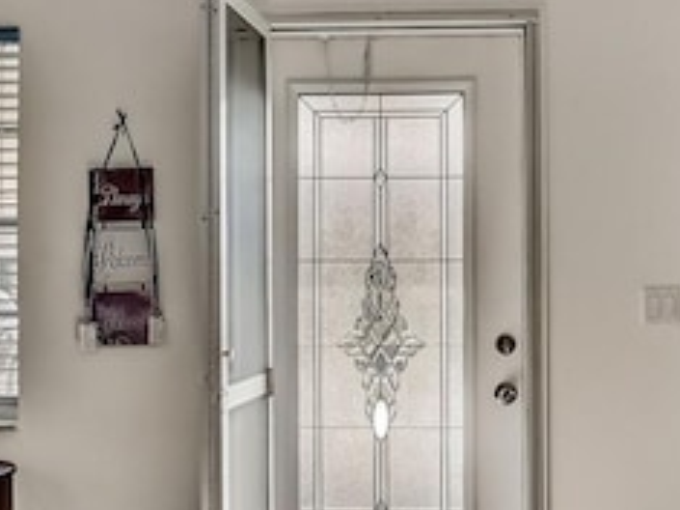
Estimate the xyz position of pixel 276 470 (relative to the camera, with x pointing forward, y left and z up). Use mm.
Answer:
(2862, 203, -692)

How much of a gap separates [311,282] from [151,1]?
1.03 meters

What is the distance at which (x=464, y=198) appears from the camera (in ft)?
9.37

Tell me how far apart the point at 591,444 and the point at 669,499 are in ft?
0.97

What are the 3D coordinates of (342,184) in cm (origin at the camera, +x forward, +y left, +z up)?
(288, -1, 23)

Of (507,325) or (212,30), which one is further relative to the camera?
(507,325)

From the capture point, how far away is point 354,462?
2.88 m

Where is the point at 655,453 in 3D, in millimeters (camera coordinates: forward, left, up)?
(2779, -987, -620)

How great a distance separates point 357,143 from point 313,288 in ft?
1.60

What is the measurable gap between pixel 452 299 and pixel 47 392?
4.36 feet

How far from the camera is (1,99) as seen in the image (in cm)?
290

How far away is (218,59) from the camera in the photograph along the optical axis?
92.0 inches

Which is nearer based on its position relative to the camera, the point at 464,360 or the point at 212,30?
the point at 212,30

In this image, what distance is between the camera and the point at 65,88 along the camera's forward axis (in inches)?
113

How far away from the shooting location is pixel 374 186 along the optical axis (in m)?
2.88

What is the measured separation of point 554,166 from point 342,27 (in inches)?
31.2

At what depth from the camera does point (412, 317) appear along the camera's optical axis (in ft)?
9.44

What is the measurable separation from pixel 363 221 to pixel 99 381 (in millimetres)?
982

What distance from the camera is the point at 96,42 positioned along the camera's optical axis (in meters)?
2.87

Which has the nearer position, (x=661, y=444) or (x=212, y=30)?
(x=212, y=30)

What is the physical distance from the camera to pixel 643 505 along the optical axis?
9.10 ft
